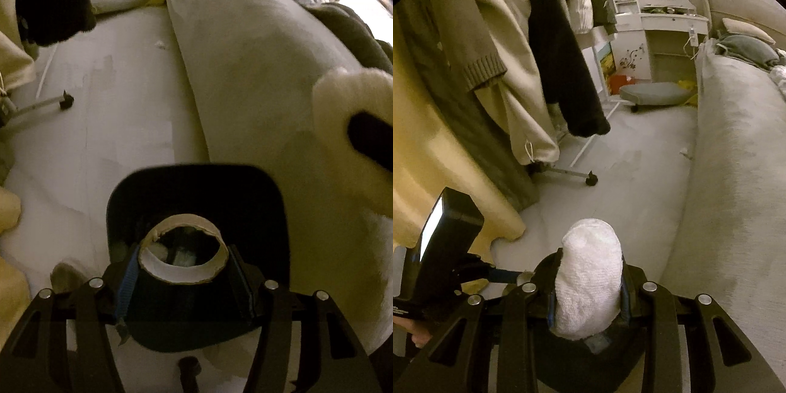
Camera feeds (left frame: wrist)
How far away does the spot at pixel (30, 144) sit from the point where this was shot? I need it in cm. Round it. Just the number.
37
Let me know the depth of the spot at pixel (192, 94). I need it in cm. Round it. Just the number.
55
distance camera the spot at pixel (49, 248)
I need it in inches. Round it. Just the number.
14
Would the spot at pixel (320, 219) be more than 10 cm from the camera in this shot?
yes
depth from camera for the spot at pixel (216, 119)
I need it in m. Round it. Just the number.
0.36
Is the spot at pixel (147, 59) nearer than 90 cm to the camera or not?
yes
